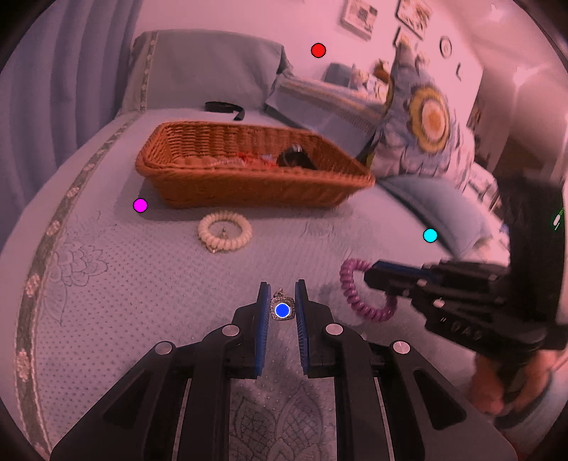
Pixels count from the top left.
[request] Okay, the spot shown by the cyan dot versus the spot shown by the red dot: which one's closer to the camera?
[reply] The spot shown by the cyan dot.
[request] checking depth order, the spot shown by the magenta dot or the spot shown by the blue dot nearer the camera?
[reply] The spot shown by the blue dot.
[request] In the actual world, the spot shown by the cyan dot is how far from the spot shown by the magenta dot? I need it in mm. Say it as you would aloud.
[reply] Four hundred ninety-eight millimetres.
